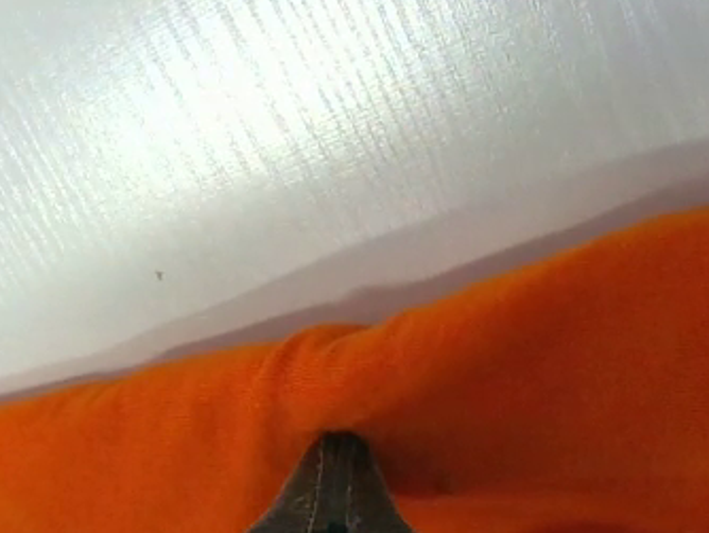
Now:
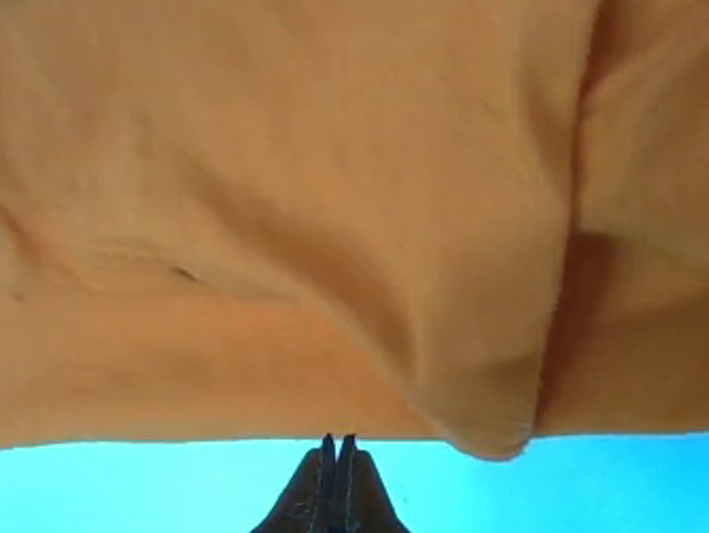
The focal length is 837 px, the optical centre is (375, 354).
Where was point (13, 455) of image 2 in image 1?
out of view
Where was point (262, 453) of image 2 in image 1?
out of view
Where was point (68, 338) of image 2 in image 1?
out of view
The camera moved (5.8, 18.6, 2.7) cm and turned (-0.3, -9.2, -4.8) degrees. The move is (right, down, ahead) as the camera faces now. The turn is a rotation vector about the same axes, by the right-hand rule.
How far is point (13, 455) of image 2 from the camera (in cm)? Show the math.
In image 1: out of view, so can't triangulate
Estimated depth ≈ 31.4 cm
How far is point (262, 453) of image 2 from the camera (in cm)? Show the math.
In image 1: out of view, so can't triangulate
Estimated depth ≈ 24.6 cm
